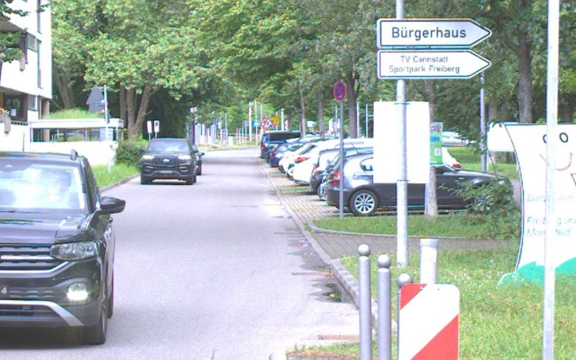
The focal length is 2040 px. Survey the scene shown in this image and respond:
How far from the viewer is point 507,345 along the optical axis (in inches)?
612

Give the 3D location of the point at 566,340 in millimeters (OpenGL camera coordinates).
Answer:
(2223, -1265, -16266)

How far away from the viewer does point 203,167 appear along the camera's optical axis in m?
76.4

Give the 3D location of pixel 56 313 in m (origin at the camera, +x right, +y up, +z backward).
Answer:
(-1.84, -1.06, -16.19)

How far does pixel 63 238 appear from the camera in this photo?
1614 cm

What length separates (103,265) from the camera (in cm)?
1651

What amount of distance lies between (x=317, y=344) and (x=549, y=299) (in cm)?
417

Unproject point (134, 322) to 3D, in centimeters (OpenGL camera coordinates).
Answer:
(-143, -131, -1891)

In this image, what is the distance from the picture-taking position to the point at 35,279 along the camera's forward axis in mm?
16054

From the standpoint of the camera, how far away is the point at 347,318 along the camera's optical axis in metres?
19.6

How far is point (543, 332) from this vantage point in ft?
55.2

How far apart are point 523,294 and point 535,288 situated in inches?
40.4

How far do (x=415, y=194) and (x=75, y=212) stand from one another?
2836cm

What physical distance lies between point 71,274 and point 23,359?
1096 millimetres

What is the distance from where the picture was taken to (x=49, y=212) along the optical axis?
55.4 feet

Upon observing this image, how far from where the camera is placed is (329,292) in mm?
23197
